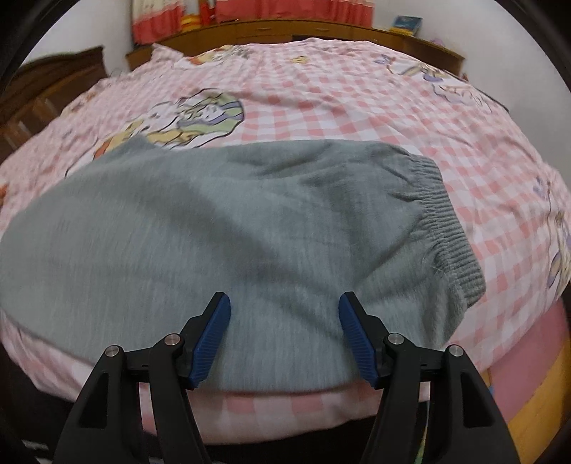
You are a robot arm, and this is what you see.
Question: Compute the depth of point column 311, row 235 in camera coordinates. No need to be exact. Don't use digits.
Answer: thirteen centimetres

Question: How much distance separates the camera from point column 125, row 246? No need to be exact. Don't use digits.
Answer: thirteen centimetres

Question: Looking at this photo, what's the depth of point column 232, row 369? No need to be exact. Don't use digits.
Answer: ten centimetres

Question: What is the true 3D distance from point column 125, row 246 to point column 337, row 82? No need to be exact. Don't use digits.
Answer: forty-two centimetres

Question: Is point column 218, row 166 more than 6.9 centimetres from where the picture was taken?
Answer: yep

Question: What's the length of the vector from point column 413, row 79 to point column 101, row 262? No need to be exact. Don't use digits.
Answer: sixty-four centimetres

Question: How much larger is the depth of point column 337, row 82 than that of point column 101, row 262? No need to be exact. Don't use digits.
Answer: twenty-one centimetres

